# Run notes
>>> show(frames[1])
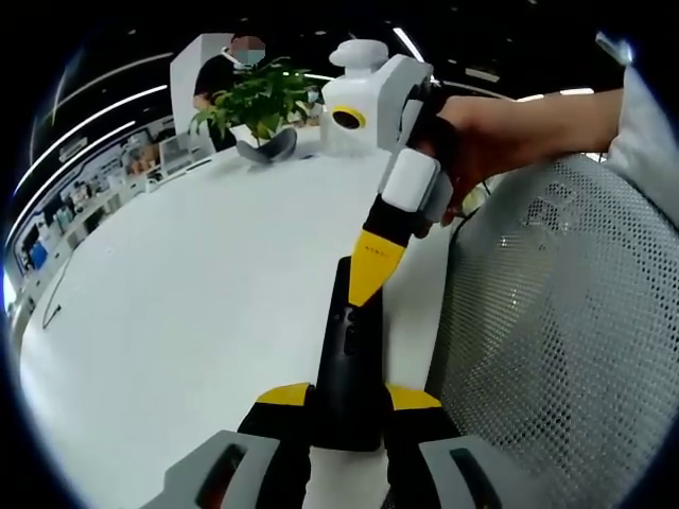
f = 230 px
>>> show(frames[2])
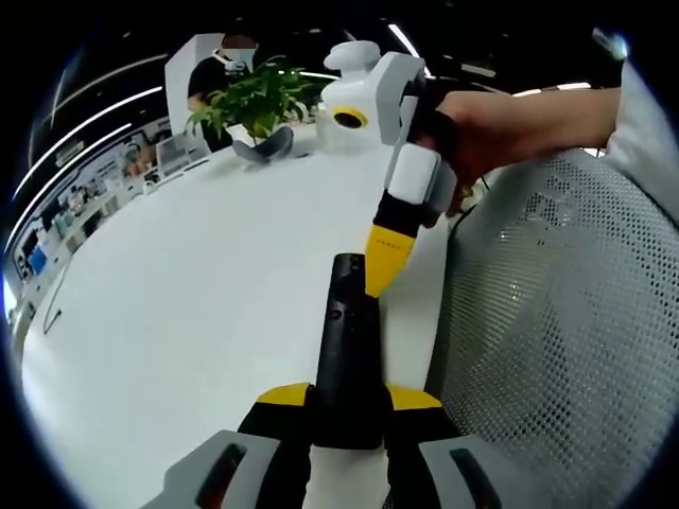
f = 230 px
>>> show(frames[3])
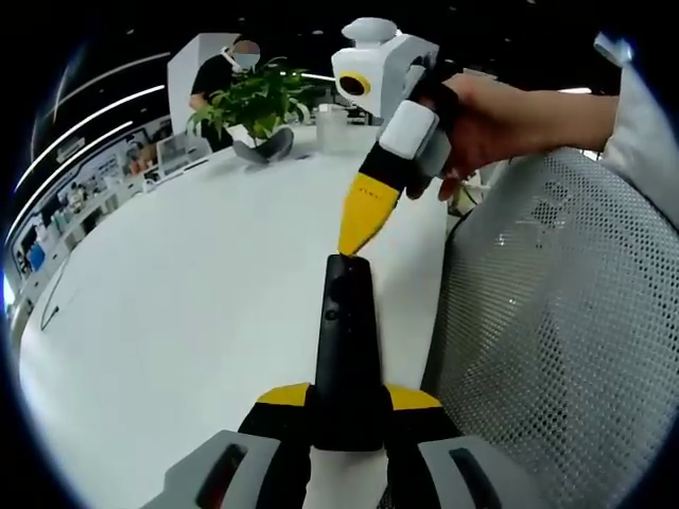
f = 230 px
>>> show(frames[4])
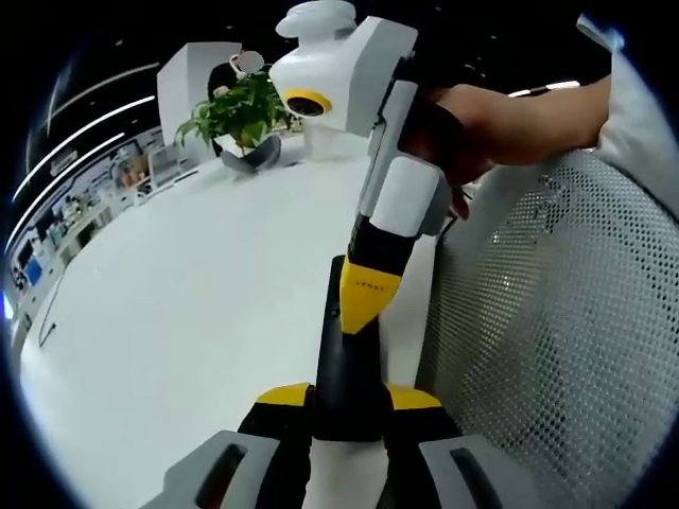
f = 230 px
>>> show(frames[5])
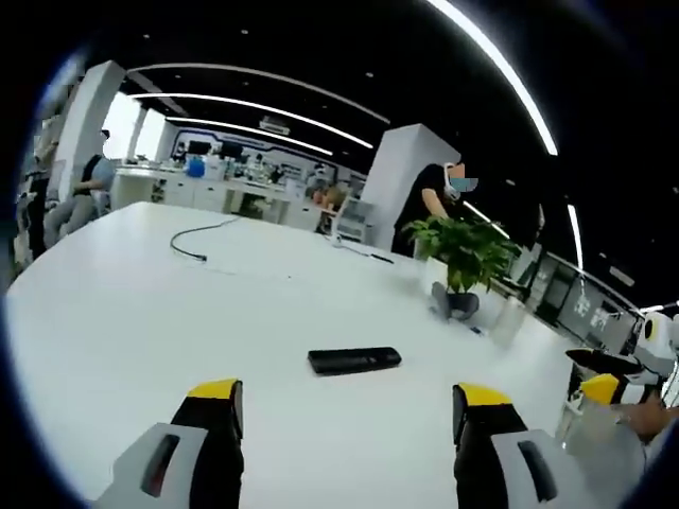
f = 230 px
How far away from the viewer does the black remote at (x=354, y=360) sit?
30.5 cm
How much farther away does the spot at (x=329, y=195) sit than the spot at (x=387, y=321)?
230.1 cm
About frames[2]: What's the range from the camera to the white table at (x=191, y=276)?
20.4 cm
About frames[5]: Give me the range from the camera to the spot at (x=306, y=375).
25.9 cm
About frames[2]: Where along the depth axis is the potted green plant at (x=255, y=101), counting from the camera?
42.4 cm
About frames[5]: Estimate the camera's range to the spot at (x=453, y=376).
34.3 cm
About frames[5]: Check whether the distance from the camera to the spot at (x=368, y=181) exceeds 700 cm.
no
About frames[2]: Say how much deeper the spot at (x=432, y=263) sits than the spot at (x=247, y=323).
4.4 cm
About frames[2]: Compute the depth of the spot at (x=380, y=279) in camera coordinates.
14.1 cm
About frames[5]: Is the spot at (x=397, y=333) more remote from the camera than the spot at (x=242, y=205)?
no
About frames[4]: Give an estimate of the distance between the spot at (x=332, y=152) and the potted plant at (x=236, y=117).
29.4 cm
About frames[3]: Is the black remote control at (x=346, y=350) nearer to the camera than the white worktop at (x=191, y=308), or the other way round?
the black remote control
